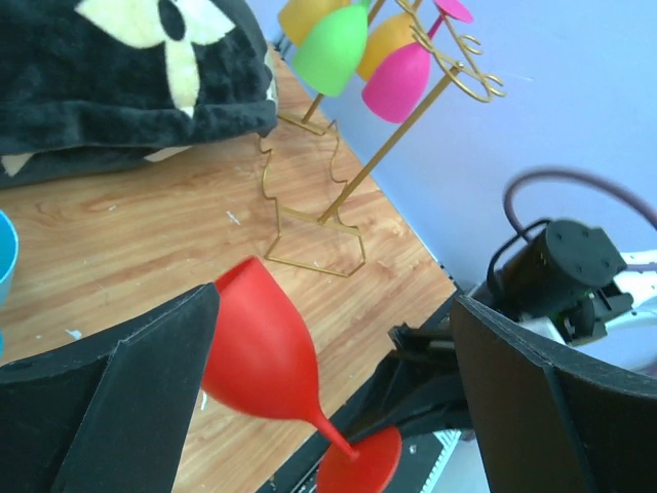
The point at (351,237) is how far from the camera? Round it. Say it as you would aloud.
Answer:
seventy-one centimetres
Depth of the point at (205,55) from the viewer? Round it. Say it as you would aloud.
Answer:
forty-two centimetres
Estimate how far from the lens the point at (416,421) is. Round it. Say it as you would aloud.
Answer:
twenty-nine centimetres
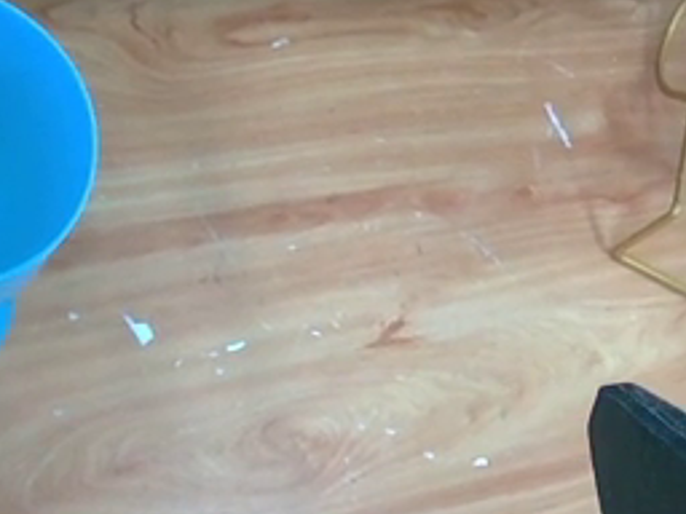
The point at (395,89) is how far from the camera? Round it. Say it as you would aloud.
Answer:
fifty-two centimetres
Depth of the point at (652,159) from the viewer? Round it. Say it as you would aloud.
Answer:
fifty-eight centimetres
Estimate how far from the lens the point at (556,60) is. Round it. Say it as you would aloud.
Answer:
fifty-seven centimetres
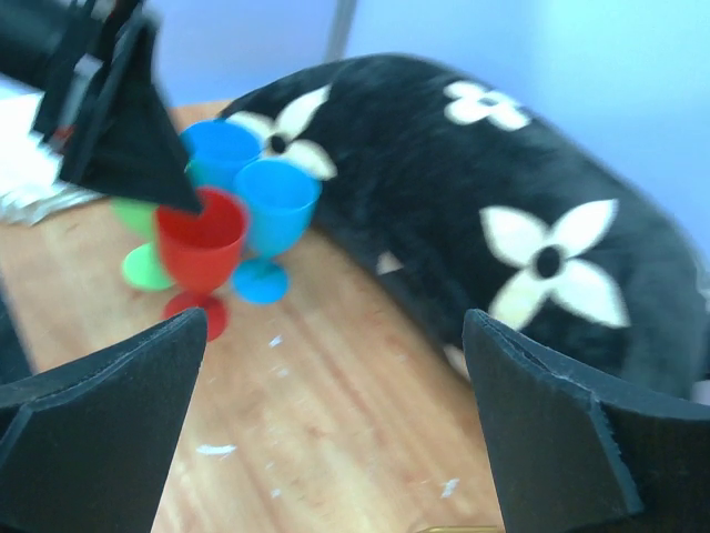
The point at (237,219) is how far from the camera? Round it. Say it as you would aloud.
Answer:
forty-two centimetres
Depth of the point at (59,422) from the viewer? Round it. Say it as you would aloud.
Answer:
seven centimetres
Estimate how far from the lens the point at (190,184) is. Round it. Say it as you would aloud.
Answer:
twenty-seven centimetres
